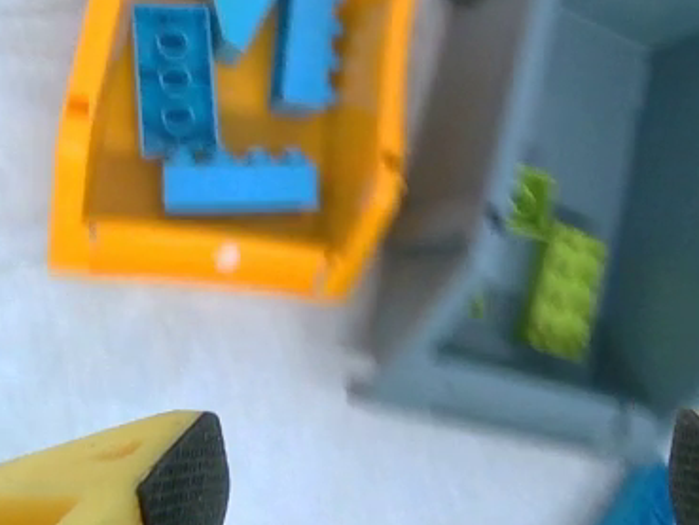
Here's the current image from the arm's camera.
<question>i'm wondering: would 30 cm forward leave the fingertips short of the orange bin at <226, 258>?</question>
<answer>no</answer>
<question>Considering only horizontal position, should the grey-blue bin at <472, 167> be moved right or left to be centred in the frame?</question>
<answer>left</answer>
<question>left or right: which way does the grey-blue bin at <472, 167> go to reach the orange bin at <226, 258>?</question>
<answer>left</answer>
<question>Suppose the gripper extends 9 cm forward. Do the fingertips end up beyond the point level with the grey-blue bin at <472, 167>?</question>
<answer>no</answer>
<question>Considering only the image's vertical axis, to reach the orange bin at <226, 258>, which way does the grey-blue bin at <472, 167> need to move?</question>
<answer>down</answer>
